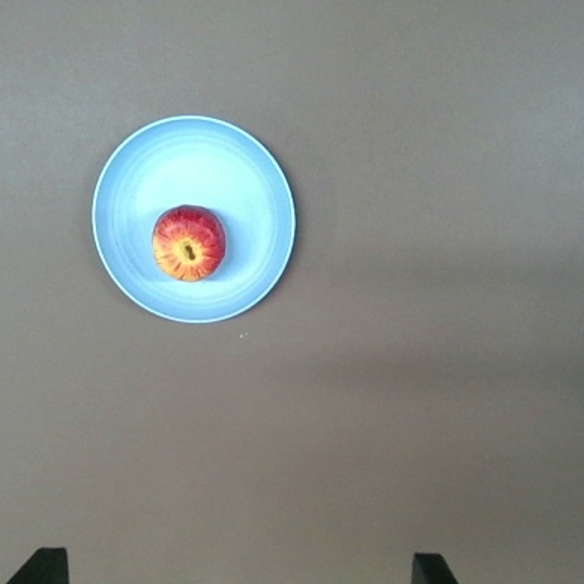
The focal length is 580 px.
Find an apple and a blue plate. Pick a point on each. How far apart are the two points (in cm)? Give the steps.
Apple: at (188, 231), depth ≈ 53.4 cm
Blue plate: at (188, 158), depth ≈ 57.2 cm
Difference in the image plane ≈ 8.2 cm
Depth difference = 57.2 - 53.4 = 3.8 cm
Total distance = sqrt(difference in the image plane^2 + depth difference^2) = sqrt(8.2^2 + 3.8^2) = 9.0 cm
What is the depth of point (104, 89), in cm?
56.0
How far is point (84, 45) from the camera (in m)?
0.55
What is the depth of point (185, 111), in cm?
56.6
